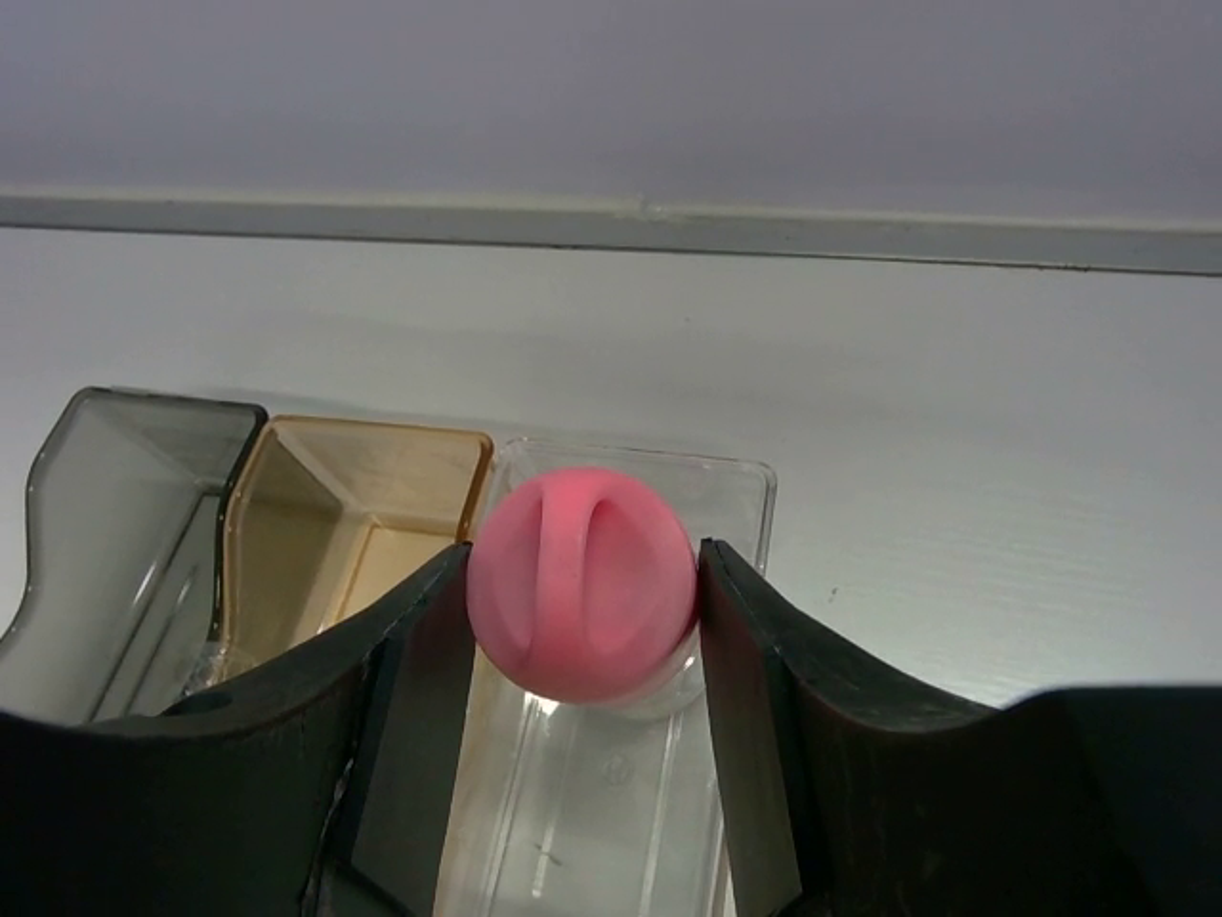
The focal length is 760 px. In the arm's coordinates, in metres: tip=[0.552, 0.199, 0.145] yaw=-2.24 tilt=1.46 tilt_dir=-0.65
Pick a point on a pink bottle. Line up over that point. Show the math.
Pink bottle: pixel (583, 562)
Spot straight below the gripper: (588, 561)
Offset right in the image ≈ 0.004 m
Offset up in the image ≈ -0.011 m
Image right, in the arm's axes = (cos(yaw), sin(yaw)) = (cos(-2.24), sin(-2.24)) = (-0.620, -0.784)
Image up, in the arm's axes = (-sin(yaw), cos(yaw)) = (0.784, -0.620)
Move = offset right * image right + offset up * image up = 0.004 * (-0.620, -0.784) + (-0.011) * (0.784, -0.620) = (-0.011, 0.004) m
Target = tip + move = (0.552, 0.199) + (-0.011, 0.004) = (0.541, 0.203) m
Length of the move = sqrt((-0.011)^2 + 0.004^2) = 0.012 m
Lined up to begin with (within 0.02 m)? 0.012 < 0.02, so yes
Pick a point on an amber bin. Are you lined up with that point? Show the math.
Amber bin: pixel (340, 505)
Spot straight below the gripper: (588, 561)
Offset right in the image ≈ -0.118 m
Offset up in the image ≈ 0.081 m
Image right, in the arm's axes = (cos(yaw), sin(yaw)) = (cos(-2.24), sin(-2.24)) = (-0.620, -0.784)
Image up, in the arm's axes = (-sin(yaw), cos(yaw)) = (0.784, -0.620)
Move = offset right * image right + offset up * image up = -0.118 * (-0.620, -0.784) + 0.081 * (0.784, -0.620) = (0.137, 0.042) m
Target = tip + move = (0.552, 0.199) + (0.137, 0.042) = (0.689, 0.241) m
Length of the move = sqrt(0.137^2 + 0.042^2) = 0.143 m
Lined up (within 0.02 m)? 0.143 >= 0.02, so no
